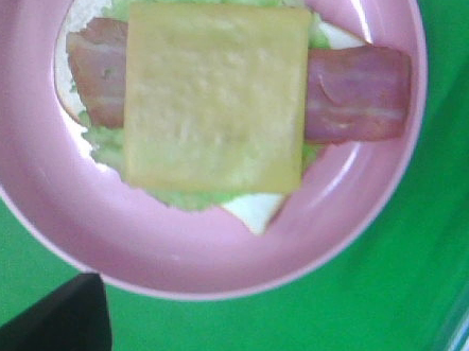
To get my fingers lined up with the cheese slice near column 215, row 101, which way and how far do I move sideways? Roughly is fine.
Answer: 3 centimetres to the left
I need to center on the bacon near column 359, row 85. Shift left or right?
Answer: right
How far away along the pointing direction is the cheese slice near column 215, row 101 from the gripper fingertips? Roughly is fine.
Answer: 13 centimetres
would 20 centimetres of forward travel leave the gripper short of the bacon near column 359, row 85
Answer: no
